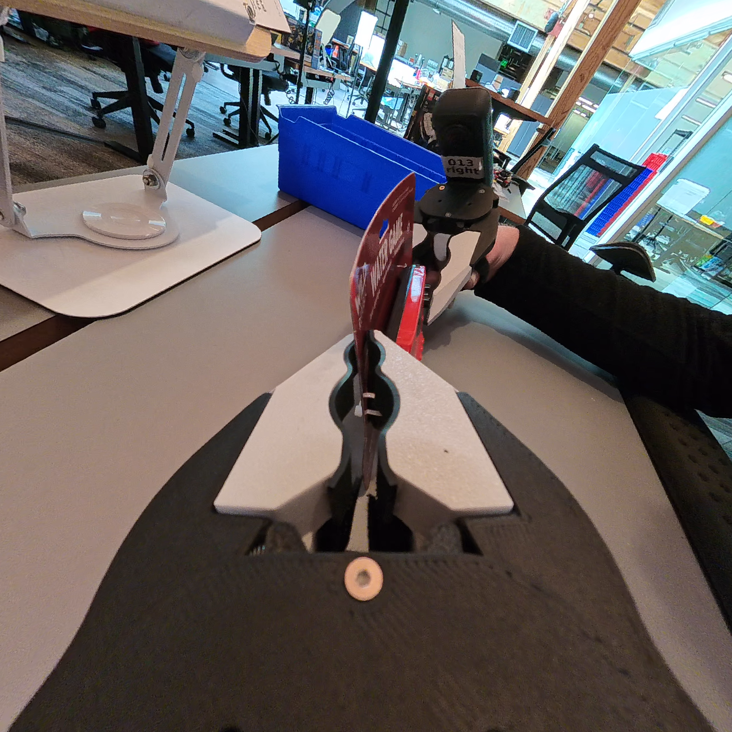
- In this picture, how far from the camera is the spot at pixel (247, 516)?
- 6.2 cm
- Measure how far the spot at pixel (438, 187) and the spot at pixel (69, 133) are from each other.
- 281.6 cm
- Give me the difference in range between the spot at pixel (434, 367) and the spot at pixel (27, 453), the first being farther.
- 15.5 cm
- What depth does the camera see the spot at pixel (122, 183) at?
- 33.9 cm
- Is the camera closer to the spot at pixel (438, 187) than to the spot at pixel (69, 133)? Reply YES or NO.
- YES
